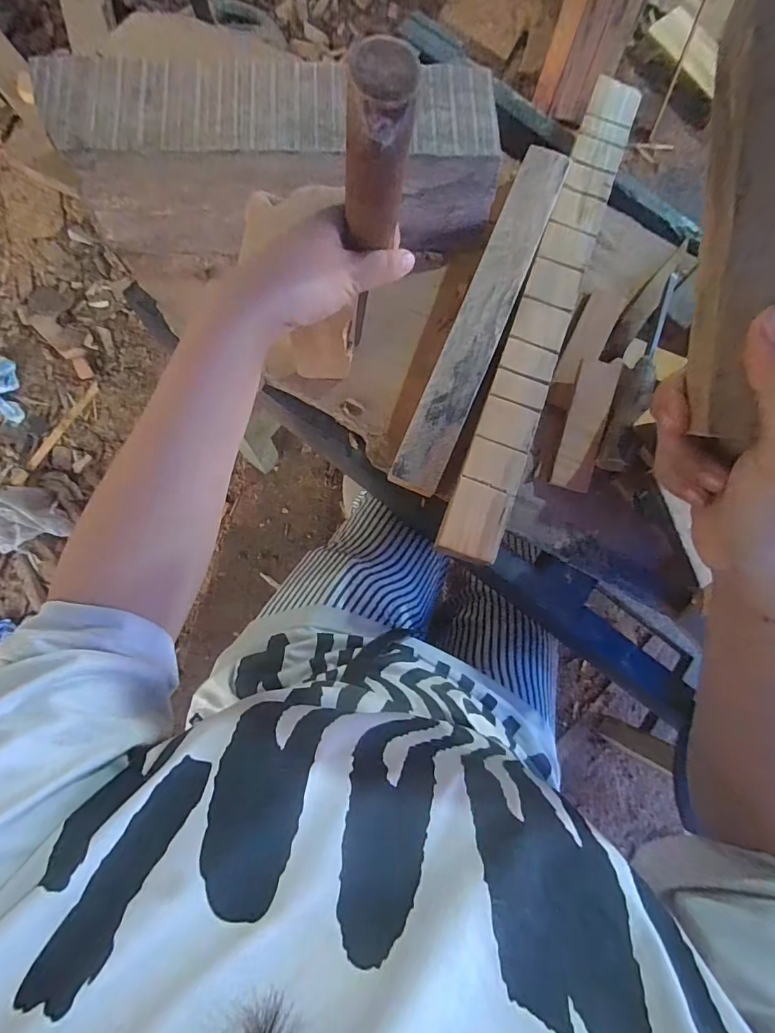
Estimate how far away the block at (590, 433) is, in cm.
49.3
